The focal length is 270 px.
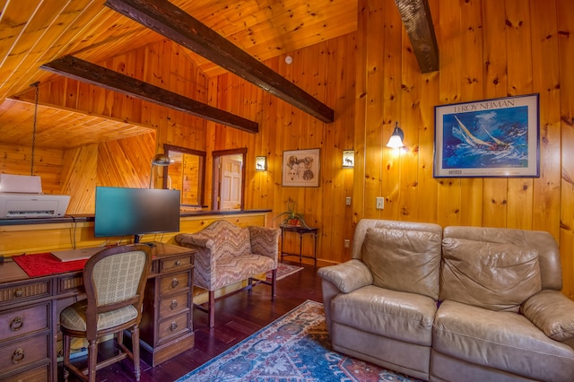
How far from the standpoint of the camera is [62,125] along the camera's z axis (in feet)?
16.2

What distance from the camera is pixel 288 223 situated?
203 inches

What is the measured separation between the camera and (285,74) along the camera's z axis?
541cm

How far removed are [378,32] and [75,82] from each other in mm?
4764

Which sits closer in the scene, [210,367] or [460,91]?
[210,367]

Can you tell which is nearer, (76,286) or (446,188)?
(76,286)

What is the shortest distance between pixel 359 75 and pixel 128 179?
526cm

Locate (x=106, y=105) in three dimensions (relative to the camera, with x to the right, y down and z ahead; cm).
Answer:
(-326, -154, 486)

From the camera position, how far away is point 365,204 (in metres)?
3.01

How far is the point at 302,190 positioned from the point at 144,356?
366cm

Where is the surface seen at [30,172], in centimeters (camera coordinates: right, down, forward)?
(-619, -44, 650)

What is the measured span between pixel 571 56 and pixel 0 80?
4978mm

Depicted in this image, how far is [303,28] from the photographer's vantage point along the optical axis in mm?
4816

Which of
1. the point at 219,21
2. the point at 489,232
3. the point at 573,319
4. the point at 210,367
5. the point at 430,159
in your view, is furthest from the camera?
the point at 219,21

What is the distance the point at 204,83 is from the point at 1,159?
186 inches

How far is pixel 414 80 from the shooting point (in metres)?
2.78

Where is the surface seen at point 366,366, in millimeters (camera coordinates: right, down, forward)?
(575, 1271, 1955)

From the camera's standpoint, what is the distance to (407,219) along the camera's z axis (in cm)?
276

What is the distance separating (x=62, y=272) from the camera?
1.51 metres

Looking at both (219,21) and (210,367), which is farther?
(219,21)

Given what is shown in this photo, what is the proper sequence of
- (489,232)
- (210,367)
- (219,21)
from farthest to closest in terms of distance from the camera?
(219,21)
(489,232)
(210,367)

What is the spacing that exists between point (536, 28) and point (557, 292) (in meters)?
2.17

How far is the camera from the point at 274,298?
3.18 metres
